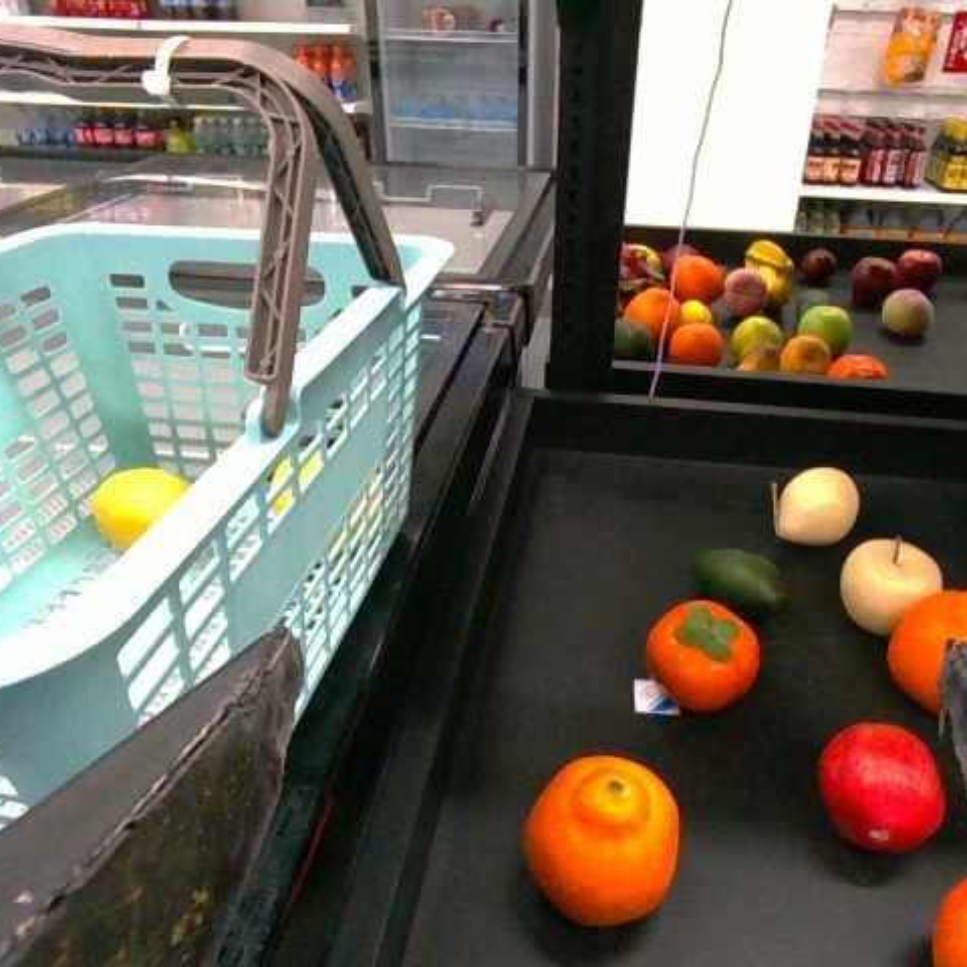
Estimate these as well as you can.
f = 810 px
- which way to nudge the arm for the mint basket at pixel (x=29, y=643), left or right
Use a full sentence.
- Relative to the gripper, the mint basket at pixel (x=29, y=643) is on the left.
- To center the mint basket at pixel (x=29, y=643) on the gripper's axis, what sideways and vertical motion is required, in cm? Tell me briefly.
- The gripper should go 13.0 cm left and 5.5 cm down.
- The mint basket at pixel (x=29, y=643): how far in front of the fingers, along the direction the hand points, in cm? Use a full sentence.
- Counting only the direction the gripper points, the mint basket at pixel (x=29, y=643) is ahead of the jaw tips by 6.6 cm.
